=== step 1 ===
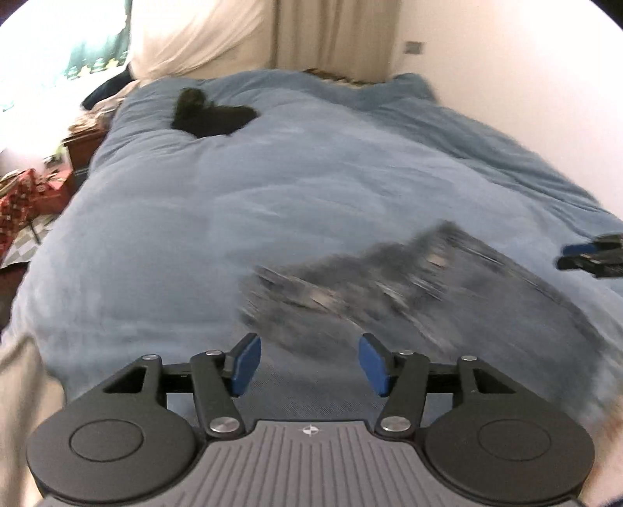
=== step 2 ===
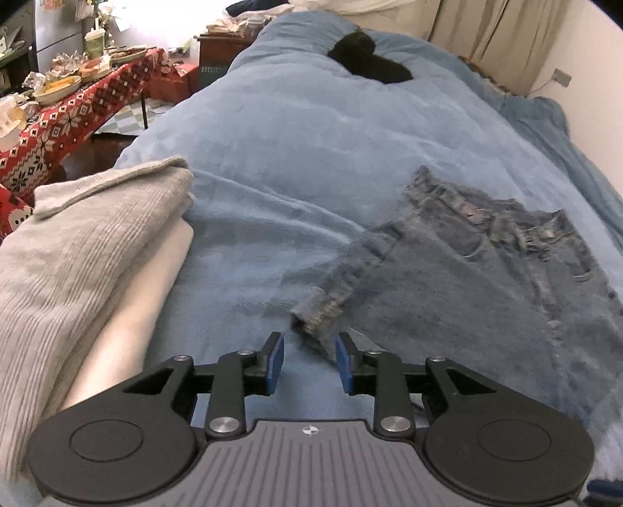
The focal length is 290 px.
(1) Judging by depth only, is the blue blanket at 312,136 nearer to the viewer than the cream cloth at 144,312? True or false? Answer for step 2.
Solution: false
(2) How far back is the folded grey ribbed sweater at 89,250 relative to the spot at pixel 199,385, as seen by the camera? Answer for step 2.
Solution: 1.4 in
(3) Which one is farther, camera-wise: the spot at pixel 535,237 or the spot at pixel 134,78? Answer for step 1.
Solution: the spot at pixel 134,78
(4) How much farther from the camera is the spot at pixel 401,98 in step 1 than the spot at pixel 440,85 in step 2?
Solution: 19.8 in
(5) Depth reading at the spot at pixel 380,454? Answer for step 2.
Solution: 2.0 in
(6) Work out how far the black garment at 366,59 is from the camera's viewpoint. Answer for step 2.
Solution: 32.5 in
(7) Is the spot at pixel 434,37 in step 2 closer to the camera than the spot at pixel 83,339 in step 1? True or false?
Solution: false
